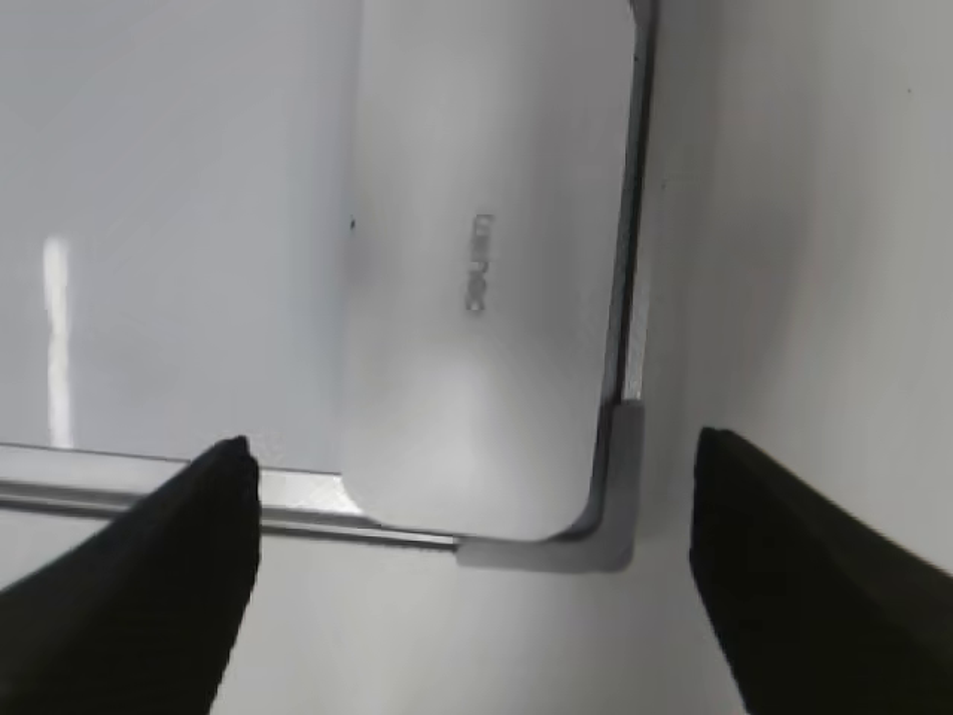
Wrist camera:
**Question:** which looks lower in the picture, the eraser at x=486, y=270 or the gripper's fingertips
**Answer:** the gripper's fingertips

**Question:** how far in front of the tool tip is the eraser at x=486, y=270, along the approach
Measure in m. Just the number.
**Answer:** 0.070

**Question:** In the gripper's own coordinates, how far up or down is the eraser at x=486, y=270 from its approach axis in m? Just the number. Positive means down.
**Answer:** -0.012

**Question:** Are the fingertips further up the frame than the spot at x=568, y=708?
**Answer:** yes

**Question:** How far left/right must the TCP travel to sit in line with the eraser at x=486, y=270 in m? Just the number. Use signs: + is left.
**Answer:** -0.005

